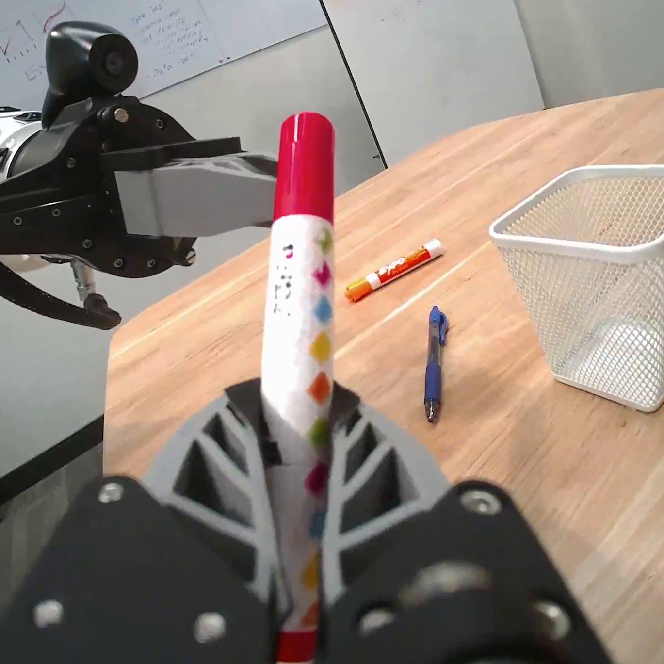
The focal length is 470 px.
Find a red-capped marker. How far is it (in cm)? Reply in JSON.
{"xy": [300, 284], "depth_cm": 11.5}
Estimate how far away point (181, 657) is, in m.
0.048
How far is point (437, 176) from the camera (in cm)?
81.0
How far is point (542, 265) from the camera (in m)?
0.236
